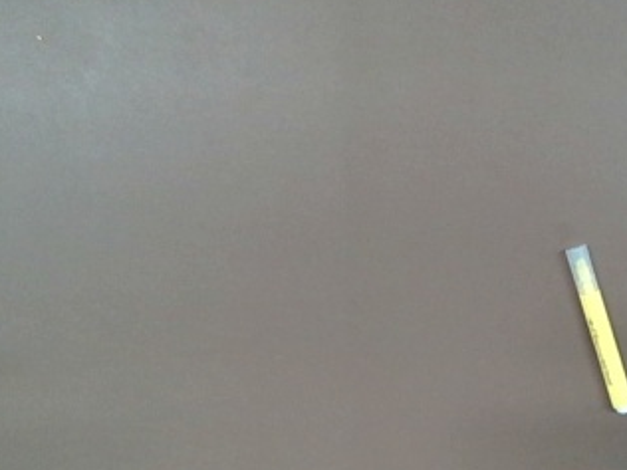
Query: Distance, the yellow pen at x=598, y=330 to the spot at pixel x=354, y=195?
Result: The straight-line distance between the yellow pen at x=598, y=330 and the spot at pixel x=354, y=195 is 207 millimeters.
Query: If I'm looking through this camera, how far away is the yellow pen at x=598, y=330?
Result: The yellow pen at x=598, y=330 has a depth from the camera of 550 millimeters.
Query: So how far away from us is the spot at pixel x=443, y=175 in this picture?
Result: Measured from the camera, the spot at pixel x=443, y=175 is 555 millimeters away.
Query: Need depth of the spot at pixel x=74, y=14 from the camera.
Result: The spot at pixel x=74, y=14 sits 576 millimeters from the camera.
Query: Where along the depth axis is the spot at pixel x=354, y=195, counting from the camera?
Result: The photo places the spot at pixel x=354, y=195 at a depth of 564 millimeters.
